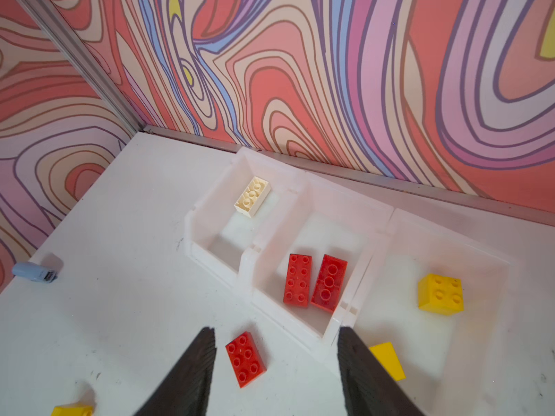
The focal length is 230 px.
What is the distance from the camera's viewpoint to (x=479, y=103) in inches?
10.88

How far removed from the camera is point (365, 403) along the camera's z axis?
0.244ft

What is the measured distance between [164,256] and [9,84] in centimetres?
42.9

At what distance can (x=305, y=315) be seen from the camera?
313 mm

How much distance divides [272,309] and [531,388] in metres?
0.275

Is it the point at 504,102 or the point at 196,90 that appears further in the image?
the point at 196,90

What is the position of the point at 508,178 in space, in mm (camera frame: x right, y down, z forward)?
(321, -39, 328)

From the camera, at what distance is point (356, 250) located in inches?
13.42

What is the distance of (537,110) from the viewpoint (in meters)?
0.258

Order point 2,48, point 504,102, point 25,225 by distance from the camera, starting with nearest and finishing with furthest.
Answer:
point 504,102 → point 2,48 → point 25,225

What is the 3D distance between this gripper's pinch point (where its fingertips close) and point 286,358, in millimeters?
239

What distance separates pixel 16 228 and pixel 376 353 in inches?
28.08

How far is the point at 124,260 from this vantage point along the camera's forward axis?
0.423 m

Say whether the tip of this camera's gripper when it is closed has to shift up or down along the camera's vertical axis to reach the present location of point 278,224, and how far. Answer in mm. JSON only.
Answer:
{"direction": "up", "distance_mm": 31}

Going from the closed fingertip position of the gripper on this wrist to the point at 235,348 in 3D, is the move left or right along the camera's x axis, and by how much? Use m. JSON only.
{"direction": "left", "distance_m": 0.053}

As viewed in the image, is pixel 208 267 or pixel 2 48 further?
pixel 2 48

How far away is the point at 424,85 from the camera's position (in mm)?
286

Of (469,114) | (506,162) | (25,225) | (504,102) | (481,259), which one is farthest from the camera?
(25,225)

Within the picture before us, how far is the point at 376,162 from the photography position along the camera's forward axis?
407mm

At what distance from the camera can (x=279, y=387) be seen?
284 millimetres

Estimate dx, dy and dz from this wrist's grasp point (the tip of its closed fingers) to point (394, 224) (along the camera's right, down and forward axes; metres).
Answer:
(0.135, -0.033, 0.175)

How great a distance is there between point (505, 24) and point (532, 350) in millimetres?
311

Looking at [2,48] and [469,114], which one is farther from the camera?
[2,48]

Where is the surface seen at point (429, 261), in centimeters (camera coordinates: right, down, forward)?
(19.1, 6.3, 29.6)

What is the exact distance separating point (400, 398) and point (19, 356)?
22.68 inches

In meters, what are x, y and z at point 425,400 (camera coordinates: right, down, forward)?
(0.156, 0.190, 0.249)

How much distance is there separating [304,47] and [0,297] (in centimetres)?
68.3
